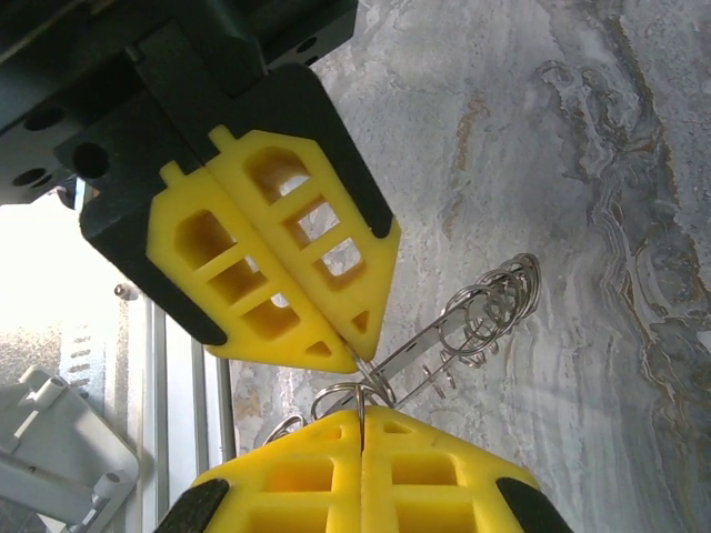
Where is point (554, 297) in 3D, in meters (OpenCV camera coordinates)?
(0.123, 0.019, 0.268)

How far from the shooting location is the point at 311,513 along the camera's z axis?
0.194 feet

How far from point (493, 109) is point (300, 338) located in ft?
0.934

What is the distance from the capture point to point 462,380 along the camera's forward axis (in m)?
0.263

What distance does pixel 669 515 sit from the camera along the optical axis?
0.722 feet

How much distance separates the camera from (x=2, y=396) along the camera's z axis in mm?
287

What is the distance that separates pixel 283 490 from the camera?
0.072 m

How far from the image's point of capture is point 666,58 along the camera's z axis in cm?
30.7

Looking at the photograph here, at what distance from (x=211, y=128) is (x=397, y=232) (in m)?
0.043

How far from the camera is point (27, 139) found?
0.077m

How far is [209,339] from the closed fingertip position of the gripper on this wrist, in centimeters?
3.9

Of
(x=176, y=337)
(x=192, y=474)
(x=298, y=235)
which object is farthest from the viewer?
(x=176, y=337)

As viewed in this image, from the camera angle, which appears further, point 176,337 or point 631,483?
point 176,337

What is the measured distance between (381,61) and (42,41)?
330mm

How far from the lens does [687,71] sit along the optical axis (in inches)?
11.84

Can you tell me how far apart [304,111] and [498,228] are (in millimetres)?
236

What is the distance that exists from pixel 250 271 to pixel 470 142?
0.853ft

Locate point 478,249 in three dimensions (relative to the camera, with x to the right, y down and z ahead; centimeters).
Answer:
(8.1, -1.2, 28.9)

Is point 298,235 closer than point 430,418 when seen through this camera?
Yes

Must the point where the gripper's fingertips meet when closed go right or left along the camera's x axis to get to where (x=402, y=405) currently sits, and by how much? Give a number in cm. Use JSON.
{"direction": "right", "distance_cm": 2.7}

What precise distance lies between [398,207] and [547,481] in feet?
0.633

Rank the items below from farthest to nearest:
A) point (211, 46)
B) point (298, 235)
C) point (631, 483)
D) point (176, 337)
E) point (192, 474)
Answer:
point (176, 337)
point (192, 474)
point (631, 483)
point (298, 235)
point (211, 46)

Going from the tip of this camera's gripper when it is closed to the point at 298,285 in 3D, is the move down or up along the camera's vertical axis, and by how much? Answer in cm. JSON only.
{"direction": "up", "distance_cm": 3.1}

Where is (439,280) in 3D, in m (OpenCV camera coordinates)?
(0.054, 0.009, 0.287)

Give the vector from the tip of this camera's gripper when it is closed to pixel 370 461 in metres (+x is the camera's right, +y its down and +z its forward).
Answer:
(0.001, -0.004, -0.024)

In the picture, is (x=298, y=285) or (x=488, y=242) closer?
(x=298, y=285)

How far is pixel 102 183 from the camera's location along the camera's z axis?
80 mm
